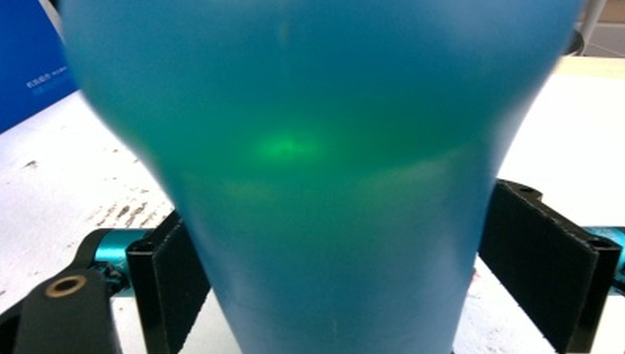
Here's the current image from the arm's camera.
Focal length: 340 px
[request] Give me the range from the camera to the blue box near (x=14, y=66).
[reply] 35.0 centimeters from the camera.
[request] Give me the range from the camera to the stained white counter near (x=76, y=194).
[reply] 26.1 centimeters from the camera.
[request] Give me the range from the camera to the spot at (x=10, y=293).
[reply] 19.9 centimeters from the camera.
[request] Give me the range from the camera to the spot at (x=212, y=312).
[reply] 17.6 centimeters from the camera.
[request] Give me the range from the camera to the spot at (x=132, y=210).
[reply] 24.1 centimeters from the camera.
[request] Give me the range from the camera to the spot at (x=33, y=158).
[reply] 30.8 centimeters from the camera.
